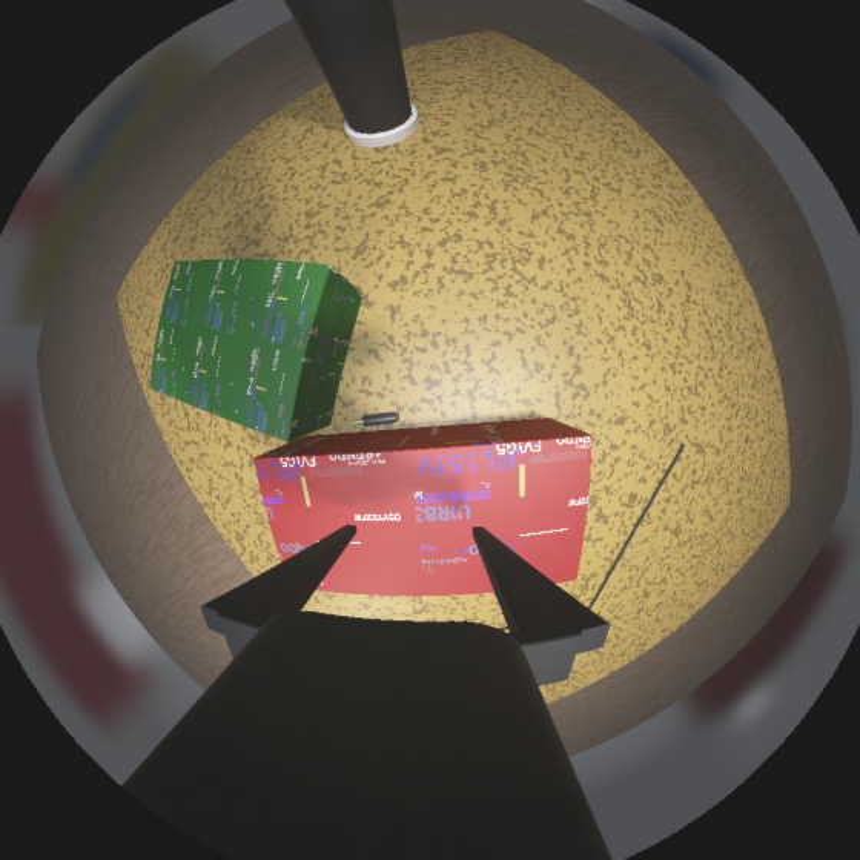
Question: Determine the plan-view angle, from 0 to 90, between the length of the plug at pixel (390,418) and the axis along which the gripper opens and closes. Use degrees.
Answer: 7

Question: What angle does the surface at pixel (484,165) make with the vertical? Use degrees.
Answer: 90

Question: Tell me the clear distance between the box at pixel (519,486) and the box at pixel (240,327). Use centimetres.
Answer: 0.9

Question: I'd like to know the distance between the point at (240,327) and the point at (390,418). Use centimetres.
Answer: 15.7

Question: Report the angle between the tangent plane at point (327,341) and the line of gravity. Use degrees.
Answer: 0

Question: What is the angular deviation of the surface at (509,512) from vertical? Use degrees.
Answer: 90

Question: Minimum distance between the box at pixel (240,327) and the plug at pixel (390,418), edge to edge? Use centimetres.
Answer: 2.4

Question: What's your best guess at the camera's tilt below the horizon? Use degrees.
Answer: 80

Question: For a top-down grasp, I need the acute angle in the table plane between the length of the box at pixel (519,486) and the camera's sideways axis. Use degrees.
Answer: 5

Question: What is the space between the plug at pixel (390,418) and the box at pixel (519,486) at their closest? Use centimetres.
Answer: 0.5

